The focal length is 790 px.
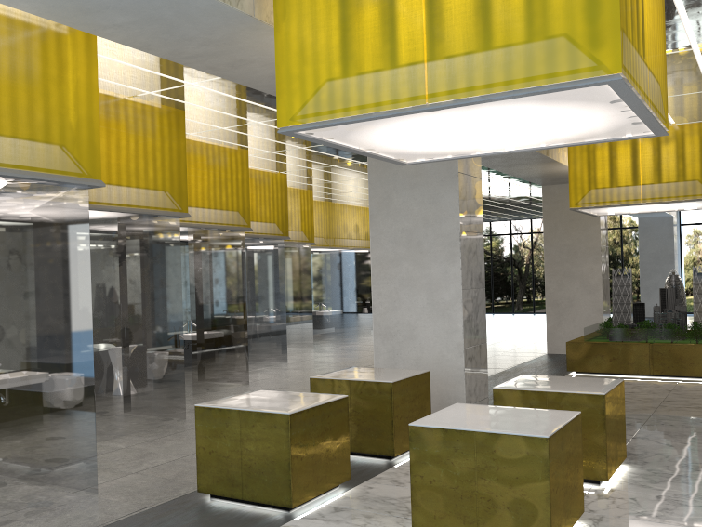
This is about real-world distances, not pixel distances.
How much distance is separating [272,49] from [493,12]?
3071mm

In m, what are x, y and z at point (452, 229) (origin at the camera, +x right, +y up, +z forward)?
(1.65, 0.58, 14.41)

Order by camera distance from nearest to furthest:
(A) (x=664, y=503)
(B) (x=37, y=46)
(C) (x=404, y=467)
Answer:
1. (B) (x=37, y=46)
2. (A) (x=664, y=503)
3. (C) (x=404, y=467)

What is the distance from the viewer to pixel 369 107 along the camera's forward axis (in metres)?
7.78

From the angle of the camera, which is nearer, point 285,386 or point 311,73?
point 311,73

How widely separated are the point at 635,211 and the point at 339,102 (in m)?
17.2

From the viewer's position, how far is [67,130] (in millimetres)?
9039

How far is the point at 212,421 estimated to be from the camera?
30.3ft

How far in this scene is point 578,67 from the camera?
7.06 meters

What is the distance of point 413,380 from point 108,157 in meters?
6.04

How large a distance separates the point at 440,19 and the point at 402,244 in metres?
7.49

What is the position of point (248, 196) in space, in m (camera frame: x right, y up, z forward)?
(-2.54, 1.69, 19.96)

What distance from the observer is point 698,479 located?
11.1 metres

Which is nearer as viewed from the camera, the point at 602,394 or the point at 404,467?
the point at 602,394

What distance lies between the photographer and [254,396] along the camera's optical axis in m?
10.0

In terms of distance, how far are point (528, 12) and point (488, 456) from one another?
3.98 metres

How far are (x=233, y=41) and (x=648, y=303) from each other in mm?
42565

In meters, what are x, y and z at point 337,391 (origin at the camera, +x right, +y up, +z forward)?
(-0.23, -1.88, 11.87)

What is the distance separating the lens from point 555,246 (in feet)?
90.1

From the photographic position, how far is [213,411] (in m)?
9.22

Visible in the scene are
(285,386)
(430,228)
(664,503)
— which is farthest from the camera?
(285,386)

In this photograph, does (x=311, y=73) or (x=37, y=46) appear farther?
(x=37, y=46)

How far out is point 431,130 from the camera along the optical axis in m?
8.82
